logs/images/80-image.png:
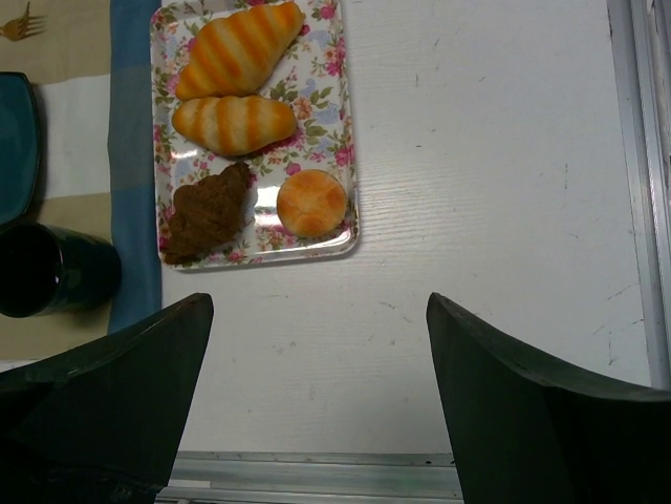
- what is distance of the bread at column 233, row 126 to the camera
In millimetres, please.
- 402 mm
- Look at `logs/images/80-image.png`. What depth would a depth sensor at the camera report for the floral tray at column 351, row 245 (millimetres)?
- 408 mm
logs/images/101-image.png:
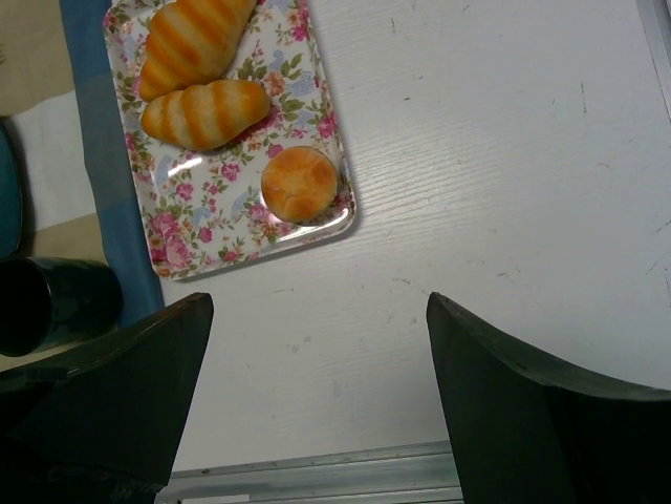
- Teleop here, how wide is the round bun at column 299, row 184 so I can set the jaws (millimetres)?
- 68 mm
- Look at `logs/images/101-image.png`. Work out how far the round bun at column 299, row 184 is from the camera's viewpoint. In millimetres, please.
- 346 mm
